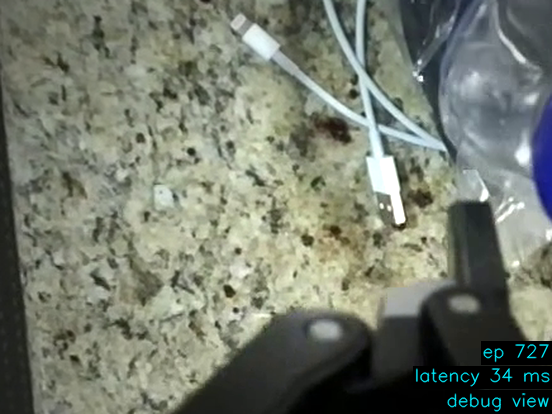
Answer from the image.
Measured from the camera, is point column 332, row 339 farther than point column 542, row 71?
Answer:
Nope
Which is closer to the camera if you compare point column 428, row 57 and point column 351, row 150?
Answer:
Point column 428, row 57
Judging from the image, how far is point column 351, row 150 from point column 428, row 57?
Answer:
6 cm
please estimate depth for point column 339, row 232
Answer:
36 cm
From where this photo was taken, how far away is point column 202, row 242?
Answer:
38 cm
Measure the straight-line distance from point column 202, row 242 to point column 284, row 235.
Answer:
3 cm
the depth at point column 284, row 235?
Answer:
37 cm
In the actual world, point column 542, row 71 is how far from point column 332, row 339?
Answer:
10 cm
